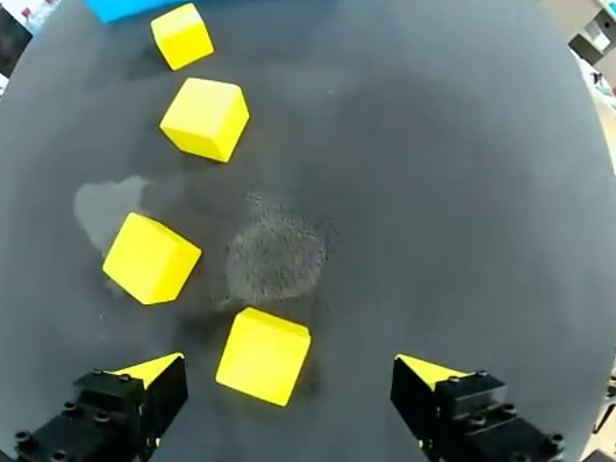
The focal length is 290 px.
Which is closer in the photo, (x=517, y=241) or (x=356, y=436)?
(x=356, y=436)

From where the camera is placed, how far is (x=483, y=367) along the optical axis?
0.130 meters

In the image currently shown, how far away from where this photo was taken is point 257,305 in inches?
5.22

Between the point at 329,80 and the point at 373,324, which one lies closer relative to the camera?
the point at 373,324

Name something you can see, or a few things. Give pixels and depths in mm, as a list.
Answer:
- mid-table cube (263, 358): 102 mm

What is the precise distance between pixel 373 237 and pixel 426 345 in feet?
0.210

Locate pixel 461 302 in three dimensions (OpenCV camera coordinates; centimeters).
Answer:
(8.4, 3.7, 13.6)

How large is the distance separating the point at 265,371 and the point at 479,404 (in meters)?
0.079

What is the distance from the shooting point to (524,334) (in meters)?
0.134

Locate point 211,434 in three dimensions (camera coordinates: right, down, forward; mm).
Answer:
(-51, 109, 120)

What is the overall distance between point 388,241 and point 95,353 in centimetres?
18.0

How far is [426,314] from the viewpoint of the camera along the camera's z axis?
0.441 ft

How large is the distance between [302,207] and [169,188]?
7.3 cm

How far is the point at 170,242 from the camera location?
108 mm

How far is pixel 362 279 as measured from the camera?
0.448 ft

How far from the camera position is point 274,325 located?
0.107 m

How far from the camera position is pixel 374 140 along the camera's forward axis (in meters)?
0.149
